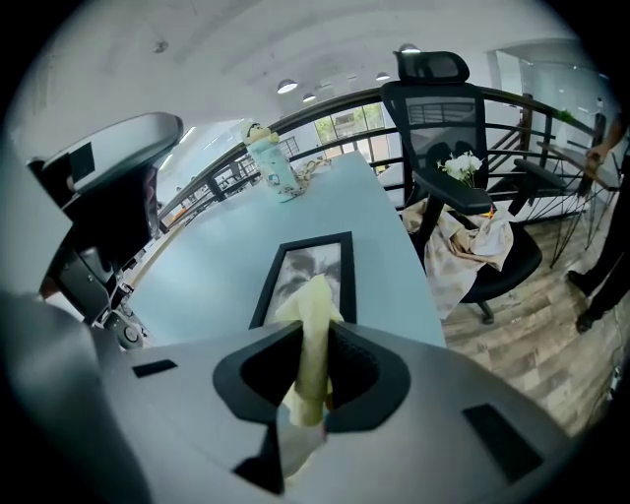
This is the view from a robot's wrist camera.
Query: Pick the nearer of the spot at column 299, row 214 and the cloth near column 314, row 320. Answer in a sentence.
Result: Of the cloth near column 314, row 320 and the spot at column 299, row 214, the one nearer the lens is the cloth near column 314, row 320.
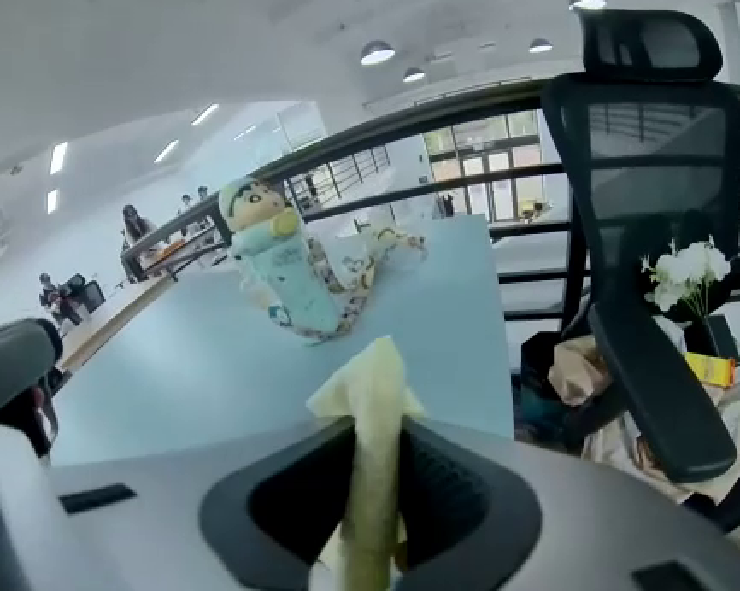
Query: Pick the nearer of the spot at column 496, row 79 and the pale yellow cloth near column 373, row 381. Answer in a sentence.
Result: Of the pale yellow cloth near column 373, row 381 and the spot at column 496, row 79, the one nearer the lens is the pale yellow cloth near column 373, row 381.
